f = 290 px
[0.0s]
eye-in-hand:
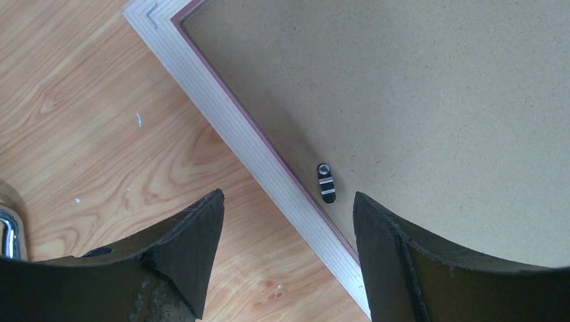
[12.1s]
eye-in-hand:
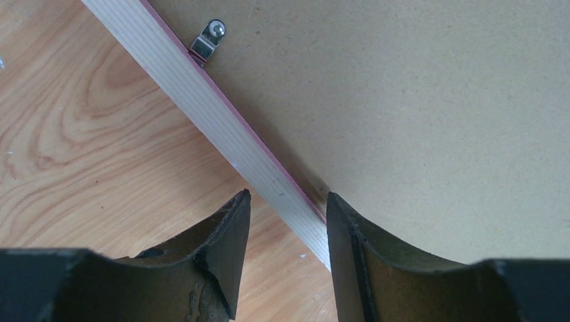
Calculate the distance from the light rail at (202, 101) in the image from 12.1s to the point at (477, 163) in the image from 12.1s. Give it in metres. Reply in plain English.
They're about 0.143 m apart.

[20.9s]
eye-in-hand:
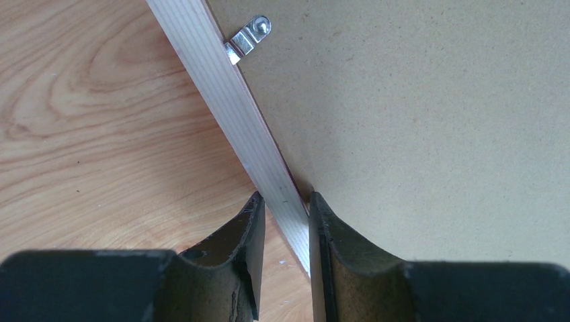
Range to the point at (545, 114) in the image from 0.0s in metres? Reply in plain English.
Its depth is about 0.162 m.

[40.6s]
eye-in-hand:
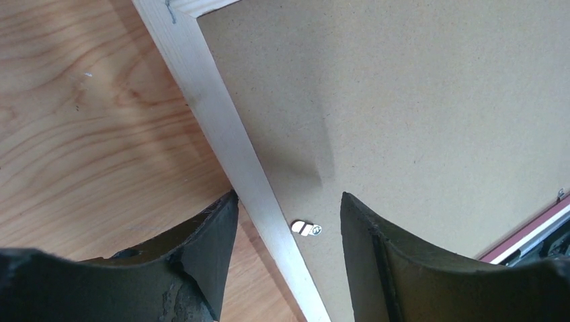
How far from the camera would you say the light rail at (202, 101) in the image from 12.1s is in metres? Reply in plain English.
I'd estimate 0.116 m.

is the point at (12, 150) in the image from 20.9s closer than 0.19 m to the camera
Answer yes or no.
Yes

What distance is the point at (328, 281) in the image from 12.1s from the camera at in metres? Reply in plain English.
Maybe 0.198 m.

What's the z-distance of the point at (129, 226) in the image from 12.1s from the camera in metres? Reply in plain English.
Looks like 0.159 m.

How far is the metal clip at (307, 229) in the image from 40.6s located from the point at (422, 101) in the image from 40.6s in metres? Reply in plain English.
Roughly 0.104 m in a straight line.

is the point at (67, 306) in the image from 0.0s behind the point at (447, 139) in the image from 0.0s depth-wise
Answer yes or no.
No

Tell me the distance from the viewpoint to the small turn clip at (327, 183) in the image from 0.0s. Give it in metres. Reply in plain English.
Roughly 0.163 m from the viewpoint.

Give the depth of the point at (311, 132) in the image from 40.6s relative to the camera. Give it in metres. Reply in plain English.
Its depth is about 0.150 m.

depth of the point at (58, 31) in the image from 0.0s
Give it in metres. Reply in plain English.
Its depth is about 0.142 m.

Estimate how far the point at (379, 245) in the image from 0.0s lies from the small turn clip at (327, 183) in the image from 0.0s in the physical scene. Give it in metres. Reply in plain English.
I'd say 0.062 m.

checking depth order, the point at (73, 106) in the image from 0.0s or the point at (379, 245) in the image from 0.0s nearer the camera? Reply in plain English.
The closer one is the point at (379, 245) in the image from 0.0s.

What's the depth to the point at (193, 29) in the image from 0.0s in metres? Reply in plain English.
The point at (193, 29) in the image from 0.0s sits about 0.144 m away.

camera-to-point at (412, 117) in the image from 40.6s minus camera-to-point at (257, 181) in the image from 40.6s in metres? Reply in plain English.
It's 0.029 m farther away.

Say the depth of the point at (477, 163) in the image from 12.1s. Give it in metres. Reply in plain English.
About 0.155 m from the camera.

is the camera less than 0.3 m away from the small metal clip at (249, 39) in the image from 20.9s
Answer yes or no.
Yes

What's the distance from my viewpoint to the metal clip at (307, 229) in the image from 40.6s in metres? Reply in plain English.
0.178 m from the camera.

